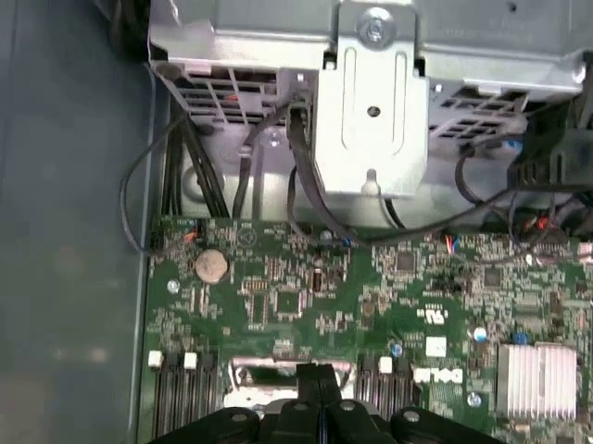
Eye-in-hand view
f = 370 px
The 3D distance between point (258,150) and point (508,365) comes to 210 mm.
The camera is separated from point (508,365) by 225 mm.
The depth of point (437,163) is 253 mm.
